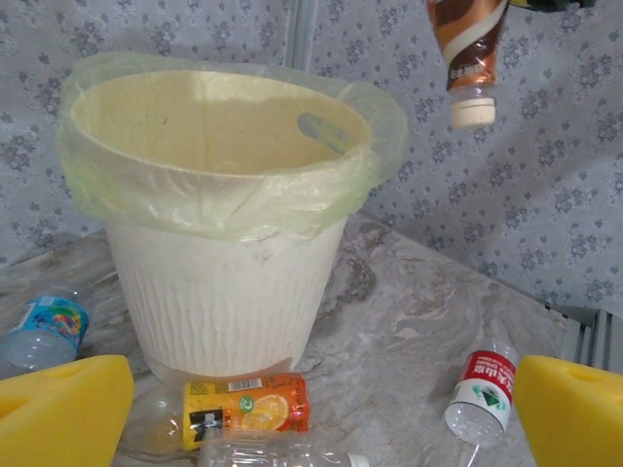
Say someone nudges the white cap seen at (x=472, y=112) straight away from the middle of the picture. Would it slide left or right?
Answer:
right
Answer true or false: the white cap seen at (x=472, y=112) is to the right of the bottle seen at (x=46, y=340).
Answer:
true
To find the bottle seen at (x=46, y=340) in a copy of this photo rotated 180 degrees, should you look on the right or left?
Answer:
right
